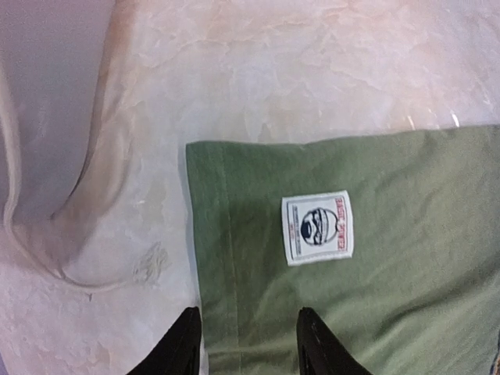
**For a two-finger grasp, how wide is the small white label (metres)?**
0.042

**Tell me the distance between the camera and the small white label. [metres]**
0.151

**Next, the distance between the green cloth at pixel (412,305) and the small white label at pixel (318,234). [metres]**
0.086

**Find the depth of the green cloth. [metres]**
0.142

